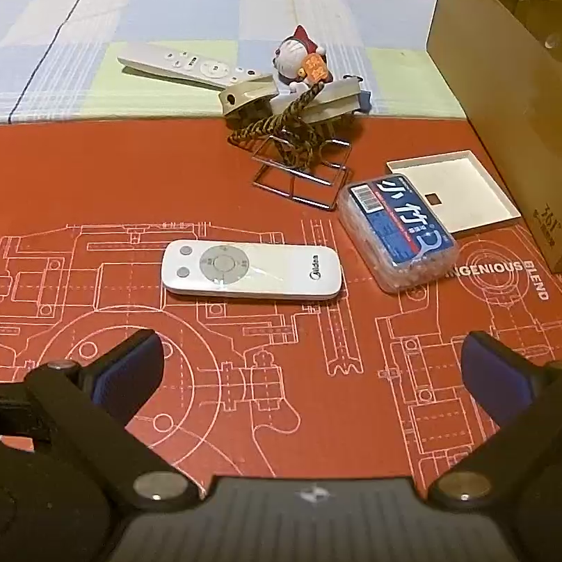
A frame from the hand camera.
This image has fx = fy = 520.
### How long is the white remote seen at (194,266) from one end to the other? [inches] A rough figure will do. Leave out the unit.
5

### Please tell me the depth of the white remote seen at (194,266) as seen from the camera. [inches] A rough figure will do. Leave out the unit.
13

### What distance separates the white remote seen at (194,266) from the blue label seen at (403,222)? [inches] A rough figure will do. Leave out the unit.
6

